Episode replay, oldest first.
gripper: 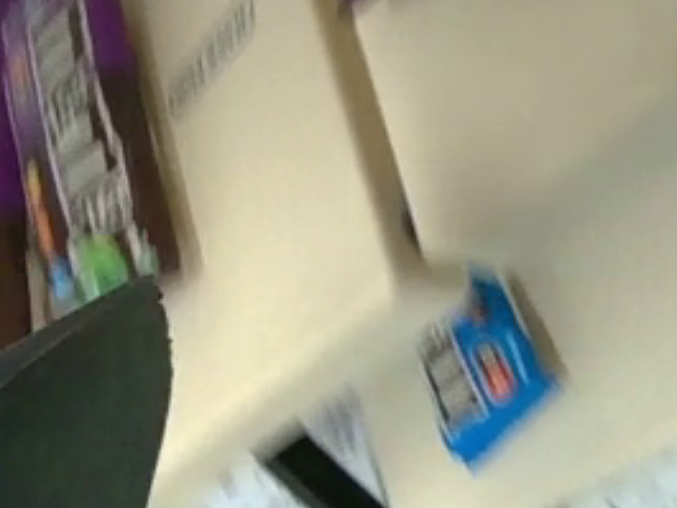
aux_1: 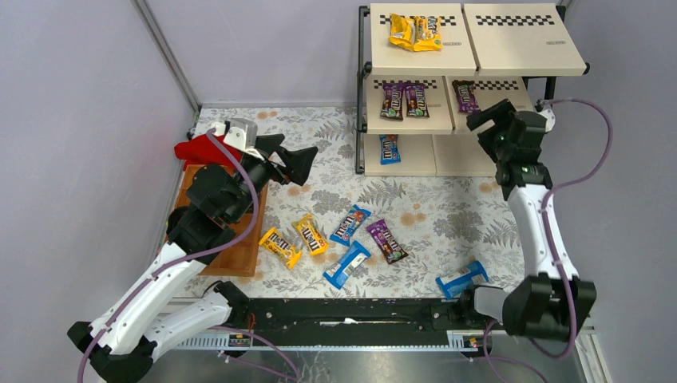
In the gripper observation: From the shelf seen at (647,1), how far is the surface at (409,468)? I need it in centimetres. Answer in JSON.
{"value_cm": 34.9}
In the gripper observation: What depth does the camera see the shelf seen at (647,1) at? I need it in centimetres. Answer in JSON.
{"value_cm": 17.6}
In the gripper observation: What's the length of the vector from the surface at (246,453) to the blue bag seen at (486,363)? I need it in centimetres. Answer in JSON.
{"value_cm": 18.8}
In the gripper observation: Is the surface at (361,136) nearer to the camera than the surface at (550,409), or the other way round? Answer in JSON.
{"value": "surface at (361,136)"}
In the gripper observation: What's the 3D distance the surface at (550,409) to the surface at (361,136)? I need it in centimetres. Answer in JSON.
{"value_cm": 24.1}
